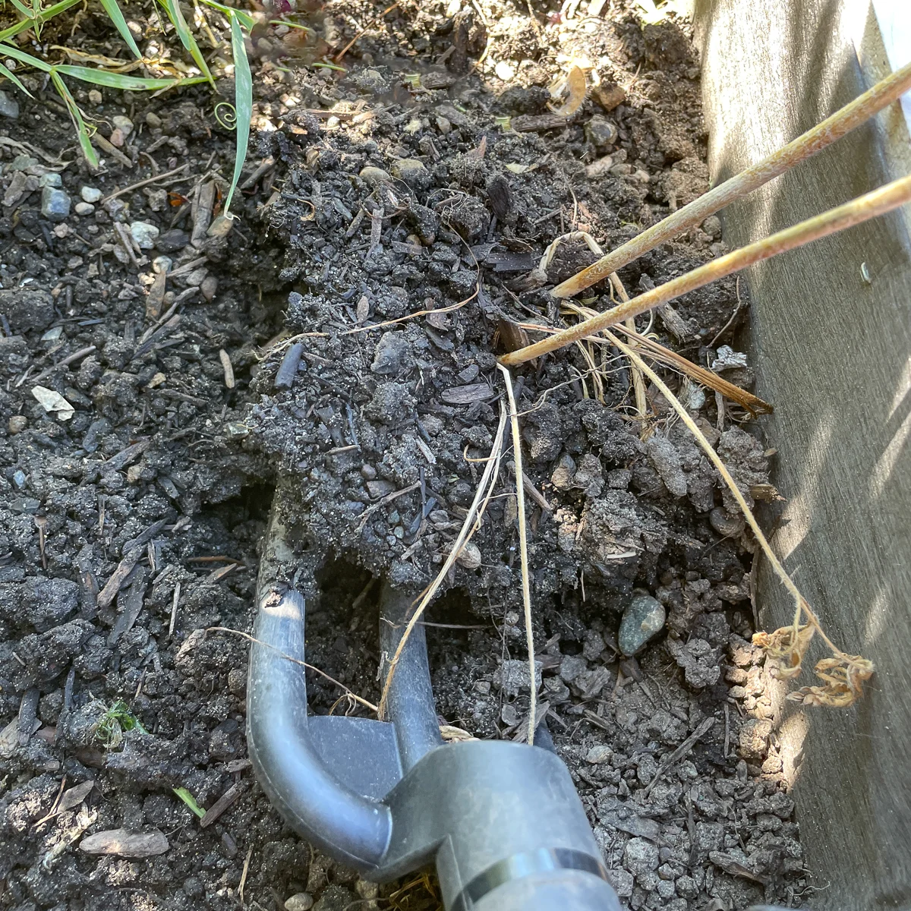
- Is the green grass blade at (240, 103) more than 20 mm in width?
A: Yes
B: No
- B
- To pick up the gray rounded stone at (641, 623), how wide is it across?
A: 158 mm
B: 77 mm
C: 18 mm
D: 38 mm
- C
- What's the biggest dimension of the thin dried root at (522, 552)?
A: 161 mm
B: 263 mm
- A
- Ignore everything else; how wide is the dry brown leaf fragment at (785, 650)?
A: 32 mm
B: 21 mm
- B
